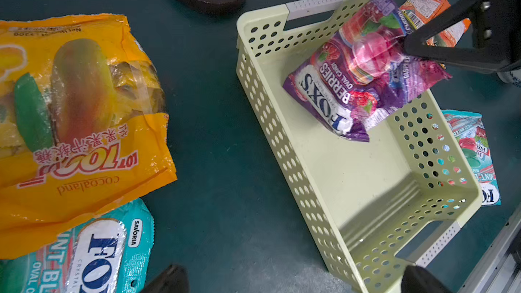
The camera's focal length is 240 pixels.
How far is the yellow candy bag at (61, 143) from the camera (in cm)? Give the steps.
Actual size ≈ 16.9 cm
Edges: (57, 17), (65, 230)
Size in pixels = √((65 - 57)² + (230 - 17)²) = 213 px
Distance from the camera = focal length · actual size / size in pixels = 240 · 16.9 / 213 = 19.0 cm
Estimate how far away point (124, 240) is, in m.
0.217
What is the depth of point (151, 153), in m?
0.205
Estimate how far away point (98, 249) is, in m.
0.204
